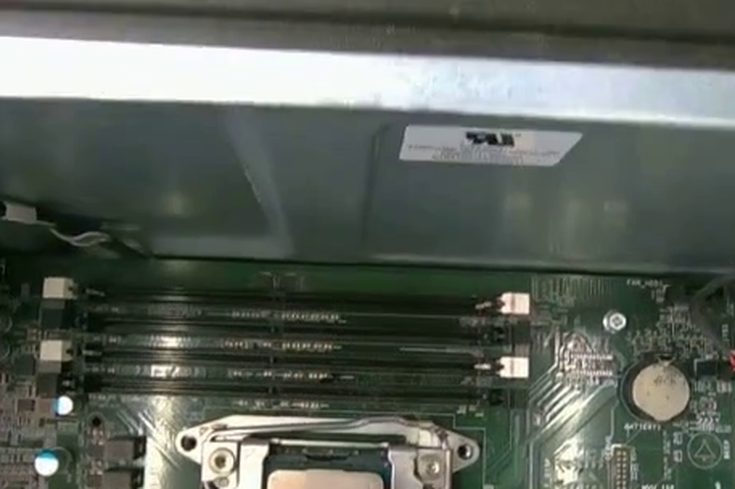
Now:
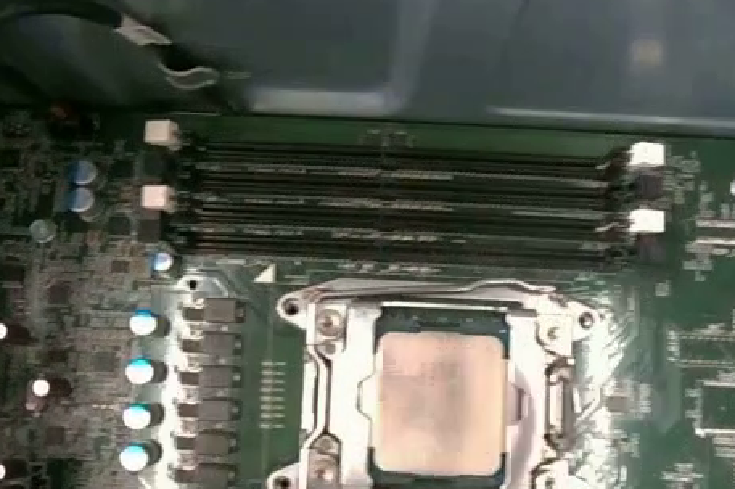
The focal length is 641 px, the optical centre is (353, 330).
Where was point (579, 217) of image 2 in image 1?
[461, 352]
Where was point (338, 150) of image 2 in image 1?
[231, 293]
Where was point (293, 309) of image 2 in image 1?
[190, 445]
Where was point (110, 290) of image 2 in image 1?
[17, 428]
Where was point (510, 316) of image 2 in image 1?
[391, 451]
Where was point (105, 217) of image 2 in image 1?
[11, 359]
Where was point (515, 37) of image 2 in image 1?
[371, 223]
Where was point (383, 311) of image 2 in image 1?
[272, 448]
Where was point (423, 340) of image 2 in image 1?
[309, 477]
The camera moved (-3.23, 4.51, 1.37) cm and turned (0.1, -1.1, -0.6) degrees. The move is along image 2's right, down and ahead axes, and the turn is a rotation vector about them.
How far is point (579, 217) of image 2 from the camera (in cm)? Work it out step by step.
Match in image 1: (461, 352)
Lens distortion: small
Corrected for the turn = (461, 352) rotated by (-0.1, 1.1, 0.6) degrees = (473, 354)
Shift in y = 354 - 217 = 137 px
Pixels from centre = 354 - 330 = 24 px
Depth = (focal length * move down - pixels from centre * move ahead) / shift = (641 * 4.51 - 24 * 1.37) / 137 = (2890.91 - 32.88) / 137 = 2858.03 / 137 = 20.9 cm
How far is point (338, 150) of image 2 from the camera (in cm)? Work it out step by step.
Match in image 1: (231, 293)
Lens distortion: small
Corrected for the turn = (231, 293) rotated by (-0.1, 1.1, 0.6) degrees = (244, 293)
Shift in y = 293 - 150 = 143 px
Pixels from centre = 293 - 330 = -37 px
Depth = (focal length * move down - pixels from centre * move ahead) / shift = (641 * 4.51 - (-37) * 1.37) / 143 = (2890.91 - (-50.69)) / 143 = 2941.6 / 143 = 20.6 cm
